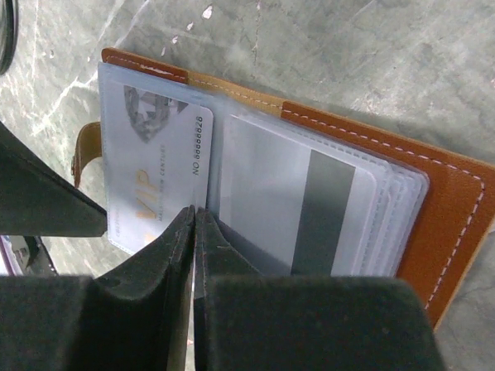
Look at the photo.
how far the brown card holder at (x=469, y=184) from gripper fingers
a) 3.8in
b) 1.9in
a
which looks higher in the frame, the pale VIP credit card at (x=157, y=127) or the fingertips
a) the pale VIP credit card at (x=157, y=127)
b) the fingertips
a
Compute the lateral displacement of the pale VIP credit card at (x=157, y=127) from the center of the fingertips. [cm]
Left by 1.5cm
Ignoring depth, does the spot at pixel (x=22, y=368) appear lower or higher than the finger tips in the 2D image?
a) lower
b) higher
a
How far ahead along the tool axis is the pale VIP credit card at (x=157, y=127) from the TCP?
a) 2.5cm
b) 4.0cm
a
